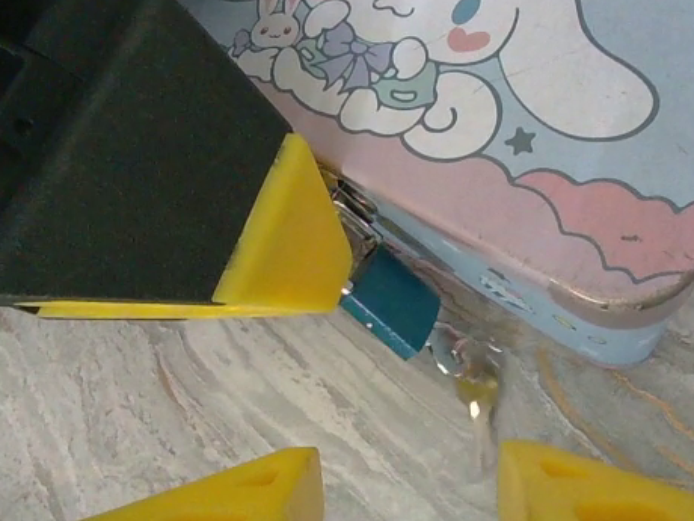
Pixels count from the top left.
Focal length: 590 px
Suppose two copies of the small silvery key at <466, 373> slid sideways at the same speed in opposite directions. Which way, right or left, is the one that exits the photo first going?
right
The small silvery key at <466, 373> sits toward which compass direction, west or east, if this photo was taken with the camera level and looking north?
east
